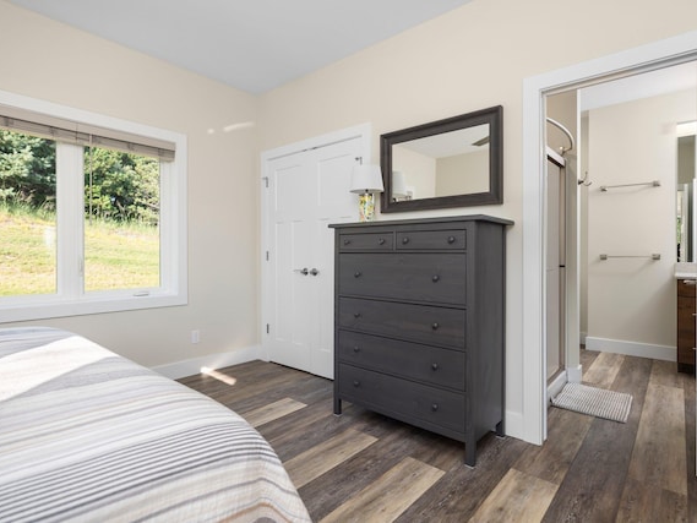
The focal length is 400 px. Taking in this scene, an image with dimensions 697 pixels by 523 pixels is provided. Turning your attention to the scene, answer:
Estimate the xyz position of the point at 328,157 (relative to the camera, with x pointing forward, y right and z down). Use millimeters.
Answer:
(3328, -164, -864)

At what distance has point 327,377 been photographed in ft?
11.0

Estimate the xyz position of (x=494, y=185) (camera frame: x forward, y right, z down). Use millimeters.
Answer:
(2353, 850, -443)

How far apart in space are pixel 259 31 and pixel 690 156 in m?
4.19

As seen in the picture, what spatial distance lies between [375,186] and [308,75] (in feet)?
4.66

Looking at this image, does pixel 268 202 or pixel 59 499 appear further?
pixel 268 202

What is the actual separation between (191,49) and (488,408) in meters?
3.23

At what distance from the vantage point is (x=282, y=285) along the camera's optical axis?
3.75 meters

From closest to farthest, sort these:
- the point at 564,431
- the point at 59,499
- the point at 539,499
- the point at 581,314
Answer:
the point at 59,499
the point at 539,499
the point at 564,431
the point at 581,314

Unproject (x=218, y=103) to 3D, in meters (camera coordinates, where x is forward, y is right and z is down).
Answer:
(3.64, -1.18, -1.44)

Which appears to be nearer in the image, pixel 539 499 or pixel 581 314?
pixel 539 499

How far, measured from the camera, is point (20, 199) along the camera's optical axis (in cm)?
269

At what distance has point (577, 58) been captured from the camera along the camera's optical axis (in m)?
2.09

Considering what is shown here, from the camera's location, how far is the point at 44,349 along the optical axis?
4.65ft

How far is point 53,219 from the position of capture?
9.24 feet

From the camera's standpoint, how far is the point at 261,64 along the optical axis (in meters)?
3.30

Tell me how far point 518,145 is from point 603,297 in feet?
9.49

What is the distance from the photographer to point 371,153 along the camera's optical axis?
3.01 metres

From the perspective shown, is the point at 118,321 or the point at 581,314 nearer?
the point at 118,321

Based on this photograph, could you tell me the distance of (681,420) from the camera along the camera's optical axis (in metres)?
2.52

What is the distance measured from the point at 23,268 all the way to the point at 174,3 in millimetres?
2018

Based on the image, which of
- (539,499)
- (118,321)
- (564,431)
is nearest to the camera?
(539,499)

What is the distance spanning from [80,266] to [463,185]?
2761 millimetres
